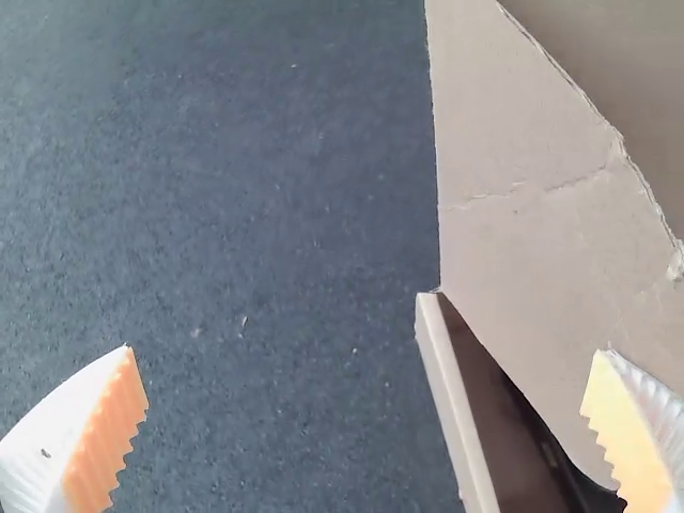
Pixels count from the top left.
The range from the camera to point 175,76 is thirty-three centimetres.
From the look of it, point 566,483 is seventeen centimetres from the camera.
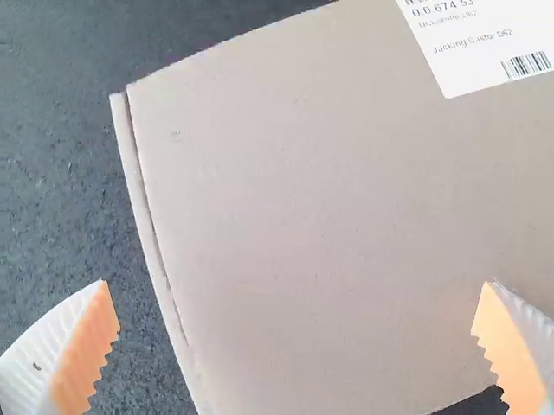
The range from the camera to point 92,370 is eleven centimetres.
From the look of it, point 532,56 is thirteen centimetres from the camera.
